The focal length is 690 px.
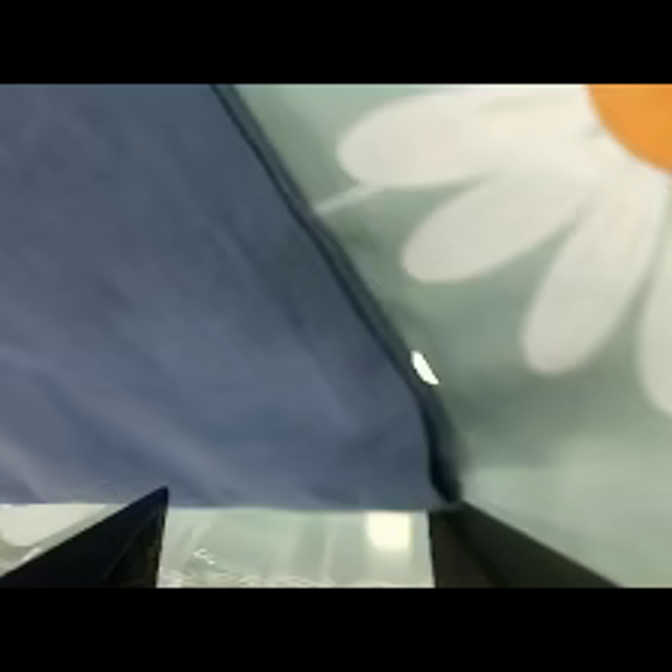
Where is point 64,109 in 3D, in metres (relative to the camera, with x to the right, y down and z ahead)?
(-0.050, -0.058, 0.150)

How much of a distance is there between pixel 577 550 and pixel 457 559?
38mm

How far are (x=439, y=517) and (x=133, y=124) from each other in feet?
0.40

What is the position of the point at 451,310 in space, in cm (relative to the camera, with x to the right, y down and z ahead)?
(3.4, -1.3, 14.6)

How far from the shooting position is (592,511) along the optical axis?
171mm

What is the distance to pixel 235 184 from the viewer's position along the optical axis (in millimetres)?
146

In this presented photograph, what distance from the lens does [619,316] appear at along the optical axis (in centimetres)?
13.1

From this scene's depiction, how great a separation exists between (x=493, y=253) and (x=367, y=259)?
27 millimetres

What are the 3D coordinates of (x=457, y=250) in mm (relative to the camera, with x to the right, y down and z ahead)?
(33, -24, 135)

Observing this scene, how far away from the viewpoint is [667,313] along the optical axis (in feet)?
0.42

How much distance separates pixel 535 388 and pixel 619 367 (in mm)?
18

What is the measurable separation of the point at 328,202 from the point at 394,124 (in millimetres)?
22

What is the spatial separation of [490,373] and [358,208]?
0.157 feet

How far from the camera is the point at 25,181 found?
0.563 feet

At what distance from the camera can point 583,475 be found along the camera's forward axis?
164 mm

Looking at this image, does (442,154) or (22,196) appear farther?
(22,196)

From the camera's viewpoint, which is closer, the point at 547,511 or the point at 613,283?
the point at 613,283

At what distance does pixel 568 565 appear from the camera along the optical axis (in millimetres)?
141

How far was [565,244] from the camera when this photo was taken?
0.12m

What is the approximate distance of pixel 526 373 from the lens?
149 millimetres

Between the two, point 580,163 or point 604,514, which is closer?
point 580,163
